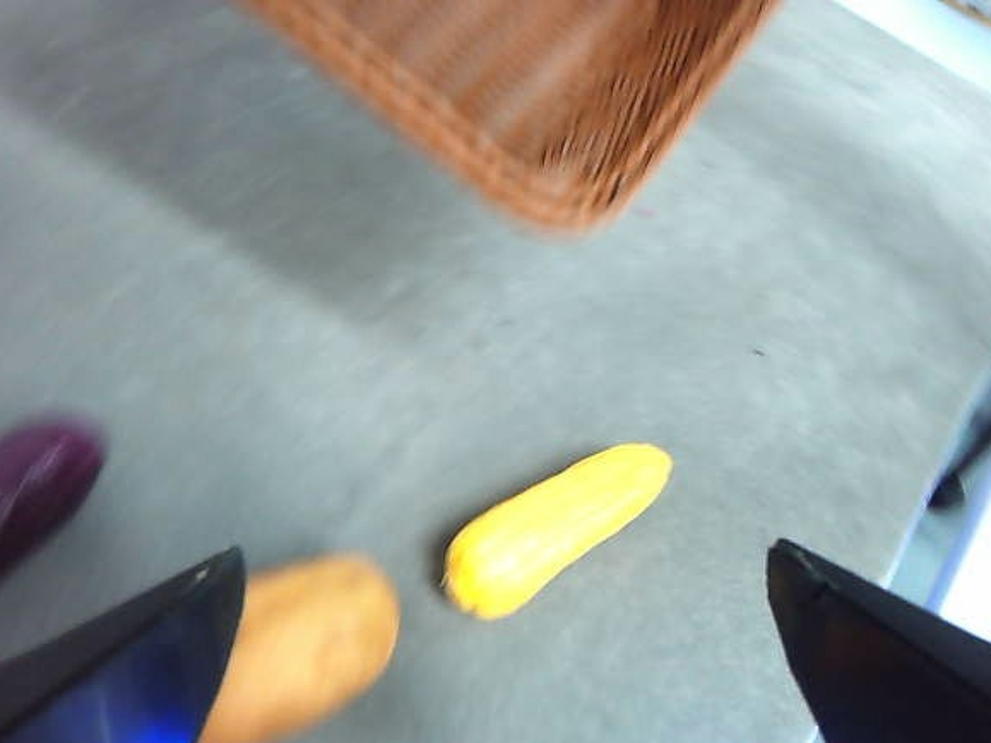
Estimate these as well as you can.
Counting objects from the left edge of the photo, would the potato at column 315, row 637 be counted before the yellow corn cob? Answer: yes
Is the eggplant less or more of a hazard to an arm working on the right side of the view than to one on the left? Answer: less
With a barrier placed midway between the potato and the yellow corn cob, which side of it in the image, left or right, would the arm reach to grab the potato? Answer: left
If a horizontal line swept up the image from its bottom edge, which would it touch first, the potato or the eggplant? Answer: the potato
